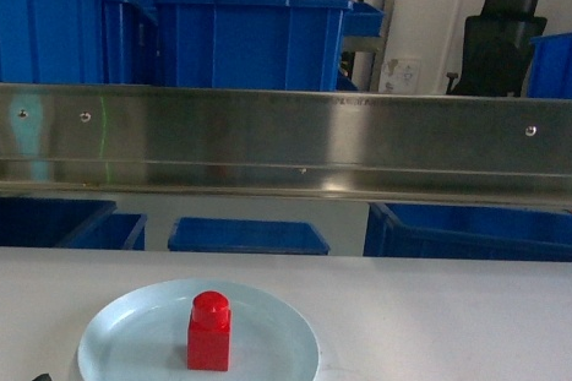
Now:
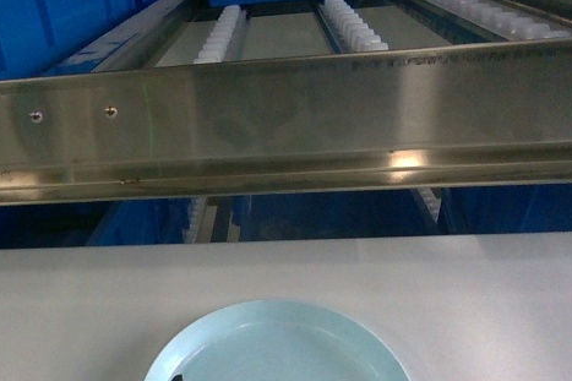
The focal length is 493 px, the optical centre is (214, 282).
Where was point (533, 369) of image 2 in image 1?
[409, 336]
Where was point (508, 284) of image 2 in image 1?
[393, 287]
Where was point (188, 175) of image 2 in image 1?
[140, 177]
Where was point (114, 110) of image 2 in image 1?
[88, 116]
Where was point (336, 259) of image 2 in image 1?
[258, 265]
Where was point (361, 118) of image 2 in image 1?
[277, 138]
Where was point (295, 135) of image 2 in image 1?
[228, 148]
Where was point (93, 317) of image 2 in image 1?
[45, 293]
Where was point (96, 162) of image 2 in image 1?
[66, 158]
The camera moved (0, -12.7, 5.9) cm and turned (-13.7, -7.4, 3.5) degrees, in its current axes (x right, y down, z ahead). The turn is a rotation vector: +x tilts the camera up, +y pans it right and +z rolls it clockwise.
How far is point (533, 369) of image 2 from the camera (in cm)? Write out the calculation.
Match in image 1: (409, 336)
Lens distortion: small
Corrected for the turn = (409, 336) rotated by (13.7, 7.4, -3.5) degrees = (488, 202)
Parallax in y = 202 - 369 = -167 px
Pixels from centre = 202 - 282 = -80 px
Depth = (focal length × move down - pixels from centre × move ahead) / parallax = (493 × (-12.7) - (-80) × 5.9) / (-167) = (-6261.1 - (-472)) / (-167) = -5789.1 / (-167) = 34.7 cm
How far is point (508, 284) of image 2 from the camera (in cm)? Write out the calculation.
Match in image 1: (393, 287)
Lens distortion: small
Corrected for the turn = (393, 287) rotated by (13.7, 7.4, -3.5) degrees = (472, 149)
Parallax in y = 149 - 284 = -135 px
Pixels from centre = 149 - 282 = -133 px
Depth = (focal length × move down - pixels from centre × move ahead) / parallax = (493 × (-12.7) - (-133) × 5.9) / (-135) = (-6261.1 - (-784.7)) / (-135) = -5476.4 / (-135) = 40.6 cm
